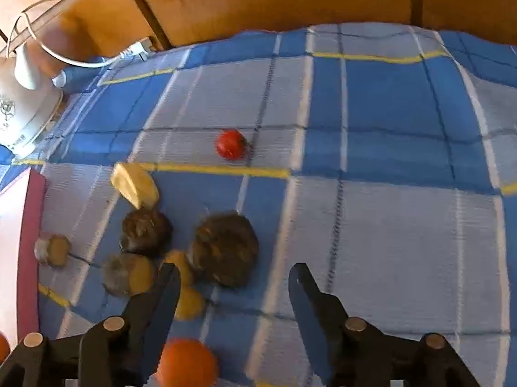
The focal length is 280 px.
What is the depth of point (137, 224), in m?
0.21
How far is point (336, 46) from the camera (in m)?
0.27
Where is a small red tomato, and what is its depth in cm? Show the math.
Pixel: (230, 144)
Edges: (215, 144), (246, 144)
Apparent span = 246 − 215 = 31 px
True span ≈ 2.6 cm
Distance from the camera = focal length × true span ÷ apparent span = 280 × 2.6 ÷ 31 = 23.5 cm
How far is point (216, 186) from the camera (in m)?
0.23
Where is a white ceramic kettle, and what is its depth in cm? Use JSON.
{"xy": [14, 102], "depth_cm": 32.9}
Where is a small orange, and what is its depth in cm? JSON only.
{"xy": [187, 371], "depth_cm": 13.5}
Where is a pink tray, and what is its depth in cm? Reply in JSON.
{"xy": [6, 243], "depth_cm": 29.3}
